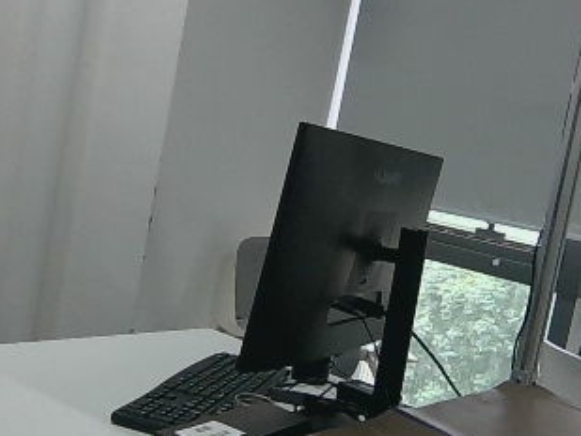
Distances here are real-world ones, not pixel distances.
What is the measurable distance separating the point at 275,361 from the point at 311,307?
0.095 m

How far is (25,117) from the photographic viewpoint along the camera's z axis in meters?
2.582

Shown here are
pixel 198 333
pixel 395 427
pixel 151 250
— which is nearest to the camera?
pixel 395 427

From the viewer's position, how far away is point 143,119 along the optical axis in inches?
94.38

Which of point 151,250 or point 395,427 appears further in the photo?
point 151,250

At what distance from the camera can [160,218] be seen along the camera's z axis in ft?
7.891

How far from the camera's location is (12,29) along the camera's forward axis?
2.596 m

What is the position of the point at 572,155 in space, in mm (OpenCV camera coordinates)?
(446, -100, 1381)

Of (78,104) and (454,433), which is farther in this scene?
(78,104)

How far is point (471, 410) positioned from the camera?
3.929 ft

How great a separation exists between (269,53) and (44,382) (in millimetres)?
1589

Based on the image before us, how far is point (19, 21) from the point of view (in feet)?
8.564

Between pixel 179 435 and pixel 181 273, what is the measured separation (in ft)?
4.967

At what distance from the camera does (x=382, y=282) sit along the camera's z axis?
1360 mm

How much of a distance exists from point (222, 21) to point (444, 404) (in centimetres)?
156.5

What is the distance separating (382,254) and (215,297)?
4.676 ft

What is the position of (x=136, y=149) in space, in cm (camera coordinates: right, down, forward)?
(-42.3, -18.8, 240.5)

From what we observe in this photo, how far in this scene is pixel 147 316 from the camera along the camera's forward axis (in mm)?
2426

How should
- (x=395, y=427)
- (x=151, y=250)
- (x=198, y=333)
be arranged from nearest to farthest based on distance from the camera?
(x=395, y=427)
(x=198, y=333)
(x=151, y=250)

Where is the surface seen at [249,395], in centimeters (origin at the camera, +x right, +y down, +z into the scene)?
(-6.1, 26.0, 127.2)

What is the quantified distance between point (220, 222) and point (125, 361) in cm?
113.8

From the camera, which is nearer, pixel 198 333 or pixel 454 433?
pixel 454 433

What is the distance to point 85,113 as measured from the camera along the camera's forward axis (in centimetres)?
250.9
